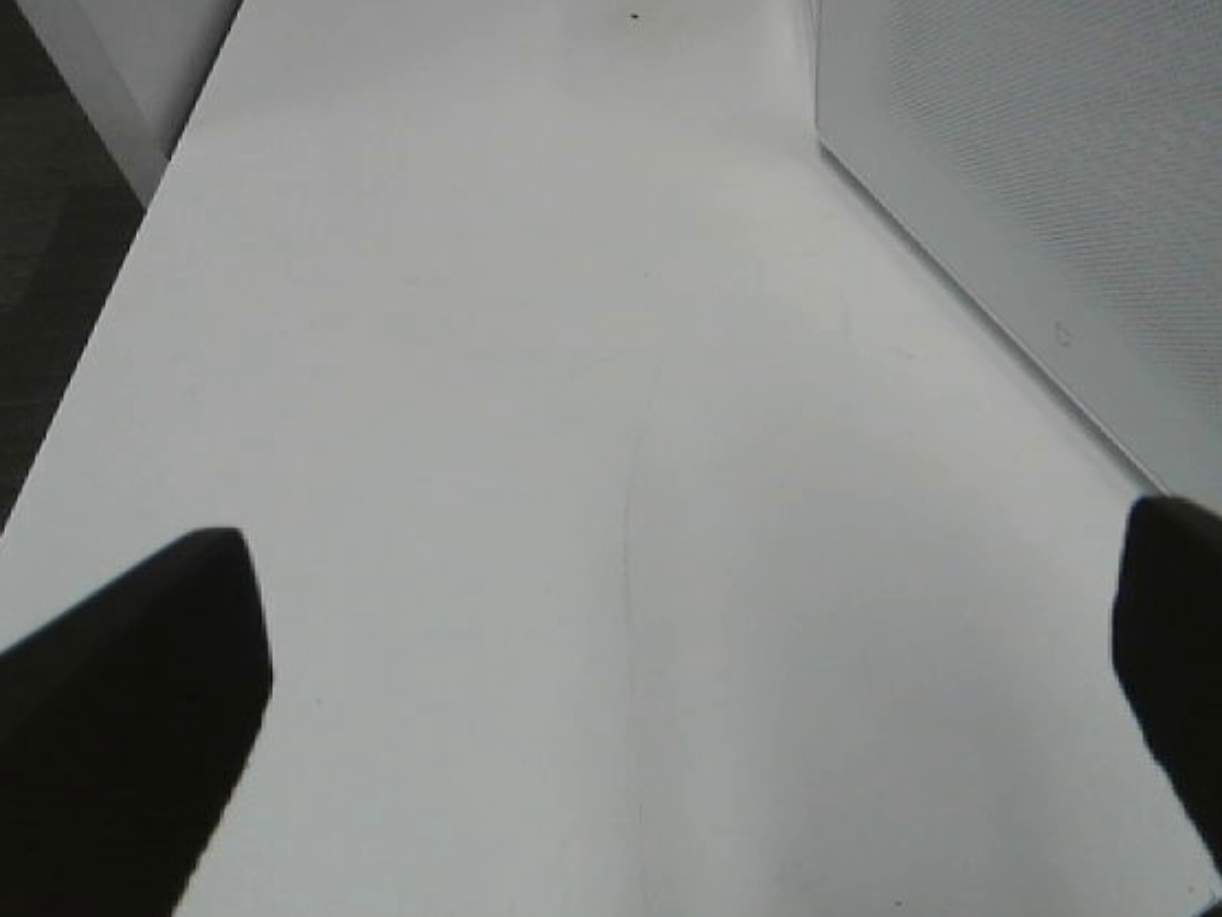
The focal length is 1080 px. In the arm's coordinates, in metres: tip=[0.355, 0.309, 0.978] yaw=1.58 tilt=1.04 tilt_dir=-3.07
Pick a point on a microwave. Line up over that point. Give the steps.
Microwave: pixel (1139, 157)
Going straight down, the gripper lands: below the picture
Error right in the picture ~ 0.131 m
Error up in the picture ~ 0.210 m
Picture right, in the arm's axes = (cos(yaw), sin(yaw)) = (cos(1.58), sin(1.58)) = (-0.009, 1.000)
Picture up, in the arm's axes = (-sin(yaw), cos(yaw)) = (-1.000, -0.009)
Move = error right * picture right + error up * picture up = 0.131 * (-0.009, 1.000) + 0.210 * (-1.000, -0.009) = (-0.211, 0.129) m
Goal = tip + move = (0.355, 0.309) + (-0.211, 0.129) = (0.144, 0.438) m
Distance to move = sqrt((-0.211)**2 + 0.129**2) = 0.247 m
Lined up before the move (within 0.02 m)? 0.247 >= 0.02, so no
